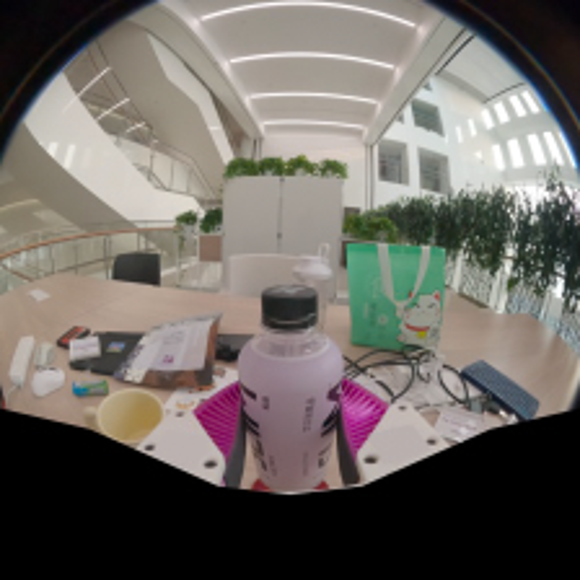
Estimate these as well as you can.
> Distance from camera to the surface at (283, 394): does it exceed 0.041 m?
yes
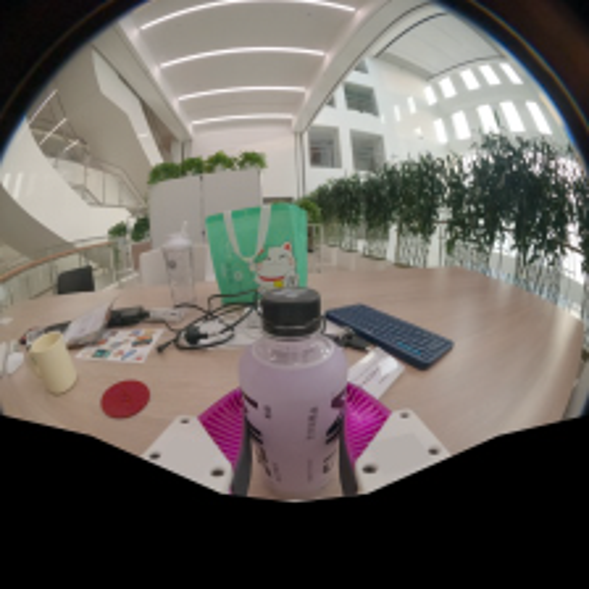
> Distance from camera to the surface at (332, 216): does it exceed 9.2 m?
no
